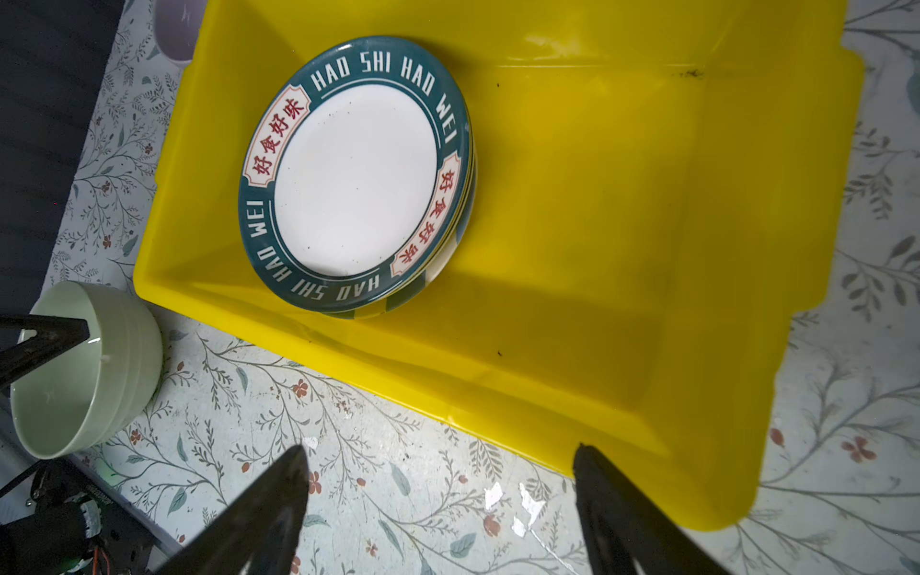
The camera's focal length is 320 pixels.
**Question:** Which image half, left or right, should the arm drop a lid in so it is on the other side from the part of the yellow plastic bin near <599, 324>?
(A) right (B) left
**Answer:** (B) left

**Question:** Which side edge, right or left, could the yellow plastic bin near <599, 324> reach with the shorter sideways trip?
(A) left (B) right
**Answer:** (B) right

